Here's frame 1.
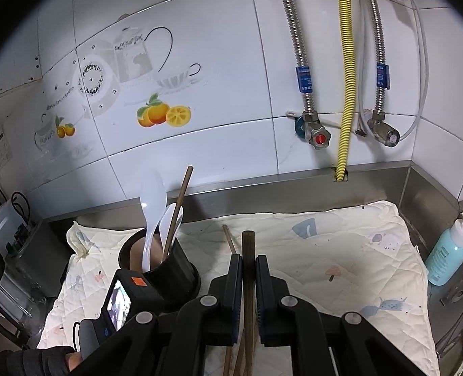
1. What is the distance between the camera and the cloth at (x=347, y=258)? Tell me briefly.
The cloth at (x=347, y=258) is at a depth of 30.4 cm.
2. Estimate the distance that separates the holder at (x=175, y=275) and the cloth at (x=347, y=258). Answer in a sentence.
The 3D distance between the holder at (x=175, y=275) and the cloth at (x=347, y=258) comes to 28.7 cm.
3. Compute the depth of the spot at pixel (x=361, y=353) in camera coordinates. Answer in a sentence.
Relative to the camera, the spot at pixel (x=361, y=353) sits at a depth of 3.9 cm.
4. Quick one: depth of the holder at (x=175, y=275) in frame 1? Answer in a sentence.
By my estimate, the holder at (x=175, y=275) in frame 1 is 27.7 cm from the camera.
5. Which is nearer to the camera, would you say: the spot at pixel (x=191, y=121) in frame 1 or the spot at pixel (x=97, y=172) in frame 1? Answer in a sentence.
Looking at the spot at pixel (x=191, y=121) in frame 1 and the spot at pixel (x=97, y=172) in frame 1, the camera sits closer to the spot at pixel (x=191, y=121) in frame 1.
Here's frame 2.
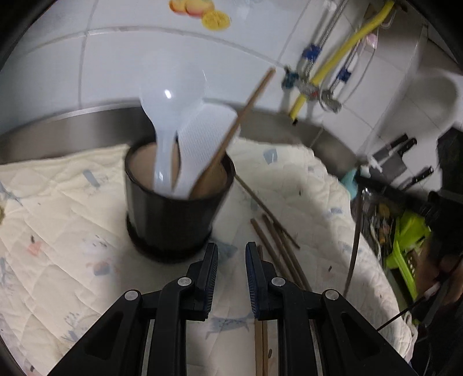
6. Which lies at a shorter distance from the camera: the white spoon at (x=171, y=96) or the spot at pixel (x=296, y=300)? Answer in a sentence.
When the white spoon at (x=171, y=96) and the spot at pixel (x=296, y=300) are compared by distance to the camera, the closer is the spot at pixel (x=296, y=300).
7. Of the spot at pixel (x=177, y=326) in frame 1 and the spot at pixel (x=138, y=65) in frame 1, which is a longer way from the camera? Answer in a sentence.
Between the spot at pixel (x=138, y=65) in frame 1 and the spot at pixel (x=177, y=326) in frame 1, the one that lies farther from the camera is the spot at pixel (x=138, y=65) in frame 1.
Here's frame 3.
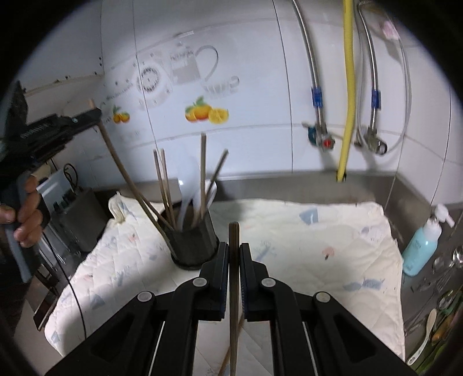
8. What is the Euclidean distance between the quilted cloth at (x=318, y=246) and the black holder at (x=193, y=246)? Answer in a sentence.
The vector from the quilted cloth at (x=318, y=246) to the black holder at (x=193, y=246) has a length of 25.4 cm.
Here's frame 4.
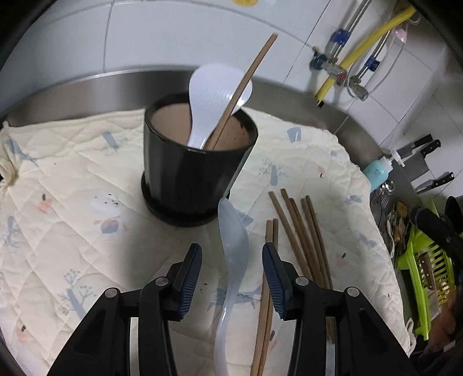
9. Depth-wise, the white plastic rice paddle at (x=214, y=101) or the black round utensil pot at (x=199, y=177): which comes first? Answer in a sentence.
Of the white plastic rice paddle at (x=214, y=101) and the black round utensil pot at (x=199, y=177), the one in front from the camera's view is the black round utensil pot.
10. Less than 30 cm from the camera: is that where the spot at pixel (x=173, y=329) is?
Yes.
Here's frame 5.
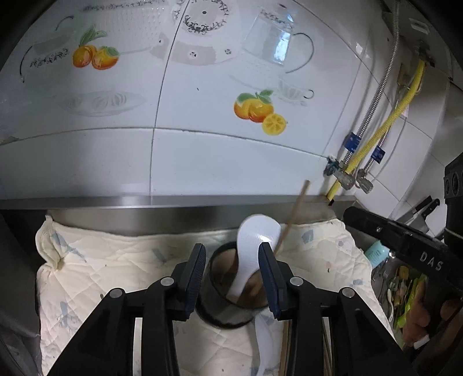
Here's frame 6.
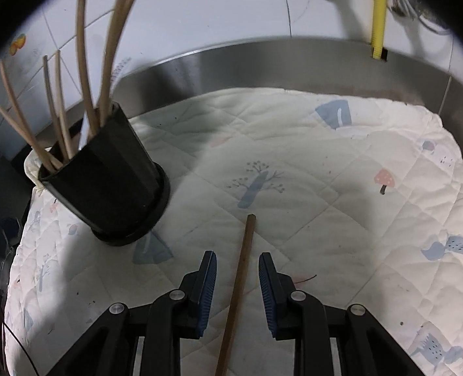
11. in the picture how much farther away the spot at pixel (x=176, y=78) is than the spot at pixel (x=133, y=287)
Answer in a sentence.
The extra depth of the spot at pixel (x=176, y=78) over the spot at pixel (x=133, y=287) is 6.8 cm.
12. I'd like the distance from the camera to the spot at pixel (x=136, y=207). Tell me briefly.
The spot at pixel (x=136, y=207) sits 17.2 cm from the camera.
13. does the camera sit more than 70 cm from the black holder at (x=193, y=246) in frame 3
No.
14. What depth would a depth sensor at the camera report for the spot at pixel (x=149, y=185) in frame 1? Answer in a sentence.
The depth of the spot at pixel (x=149, y=185) in frame 1 is 32.0 cm.
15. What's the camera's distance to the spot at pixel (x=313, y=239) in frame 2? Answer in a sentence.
From where the picture was taken, the spot at pixel (x=313, y=239) in frame 2 is about 30.3 cm away.
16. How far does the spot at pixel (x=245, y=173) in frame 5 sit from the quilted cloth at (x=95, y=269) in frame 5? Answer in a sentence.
In the real scene, the quilted cloth at (x=95, y=269) in frame 5 and the spot at pixel (x=245, y=173) in frame 5 are separated by 32.0 cm, point to point.
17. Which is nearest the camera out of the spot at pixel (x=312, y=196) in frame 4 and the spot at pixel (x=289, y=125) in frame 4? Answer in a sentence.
Of the spot at pixel (x=312, y=196) in frame 4 and the spot at pixel (x=289, y=125) in frame 4, the lower depth value goes to the spot at pixel (x=312, y=196) in frame 4.
